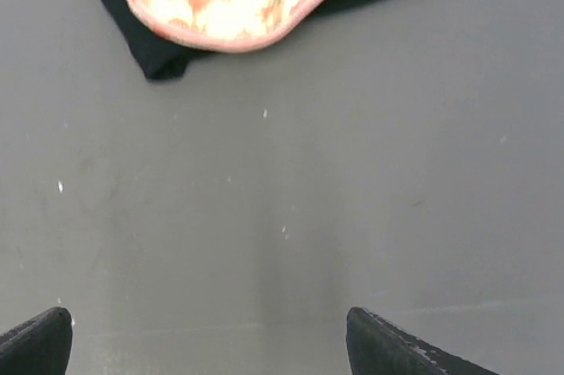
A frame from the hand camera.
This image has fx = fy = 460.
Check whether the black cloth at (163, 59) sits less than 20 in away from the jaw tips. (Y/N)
Y
